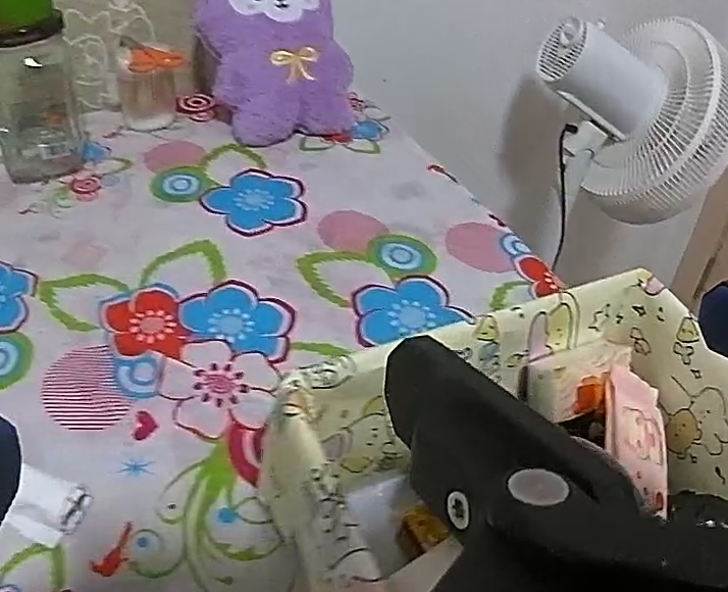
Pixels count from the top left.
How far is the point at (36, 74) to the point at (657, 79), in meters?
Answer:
0.700
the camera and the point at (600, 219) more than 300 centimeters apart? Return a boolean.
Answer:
False
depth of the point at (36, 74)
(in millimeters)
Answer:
430
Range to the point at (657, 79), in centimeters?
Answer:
70.1
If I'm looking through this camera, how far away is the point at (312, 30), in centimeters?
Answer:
54.3
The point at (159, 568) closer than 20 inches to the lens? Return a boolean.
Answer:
True
